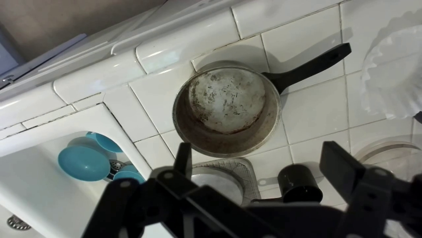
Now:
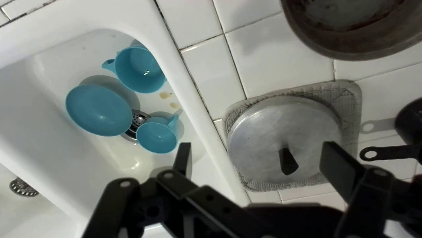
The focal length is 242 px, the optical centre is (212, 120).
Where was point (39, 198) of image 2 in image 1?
[32, 231]
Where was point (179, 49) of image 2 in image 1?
[133, 142]
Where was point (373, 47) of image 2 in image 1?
[236, 150]
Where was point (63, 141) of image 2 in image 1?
[55, 187]
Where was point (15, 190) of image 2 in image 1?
[11, 225]
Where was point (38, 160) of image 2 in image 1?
[35, 205]
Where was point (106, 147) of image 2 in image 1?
[90, 189]
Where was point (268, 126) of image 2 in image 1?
hidden
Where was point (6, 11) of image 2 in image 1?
[25, 124]
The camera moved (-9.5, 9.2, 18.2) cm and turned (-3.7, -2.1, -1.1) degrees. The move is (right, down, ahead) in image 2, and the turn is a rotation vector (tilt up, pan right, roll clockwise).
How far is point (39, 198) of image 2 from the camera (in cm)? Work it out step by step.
In image 1: (32, 231)
Lens distortion: small
Without the rotation = (32, 231) rotated by (3.7, 2.1, 1.1) degrees = (48, 207)
Disparity in x = 48 - 39 = 9 px, too small to triangulate
Depth by eye ≈ 76.3 cm
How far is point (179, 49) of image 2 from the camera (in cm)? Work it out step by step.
In image 1: (133, 142)
Lens distortion: small
Without the rotation = (133, 142) rotated by (3.7, 2.1, 1.1) degrees = (143, 125)
Disparity in y = 125 - 49 = 76 px
Pixels from centre = 125 - 120 = 5 px
Depth = (focal length · move down - pixels from centre · move ahead) / disparity = (242 · 9.2 - 5 · 18.2) / 76 = (2226.4 - 91) / 76 = 2135.4 / 76 = 28.1 cm
